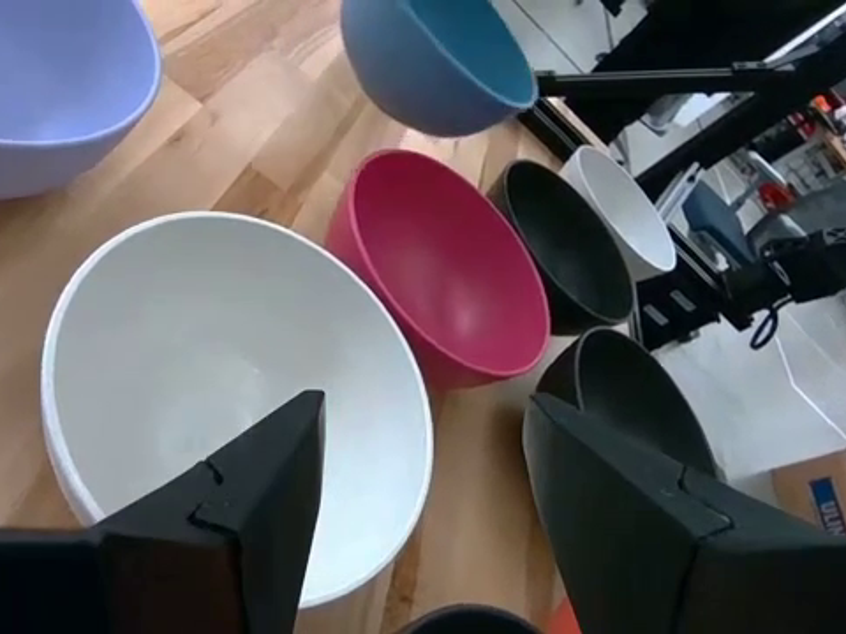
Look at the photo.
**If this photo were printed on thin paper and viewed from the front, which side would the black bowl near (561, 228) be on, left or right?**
Right.

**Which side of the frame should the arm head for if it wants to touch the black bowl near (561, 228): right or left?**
Right.

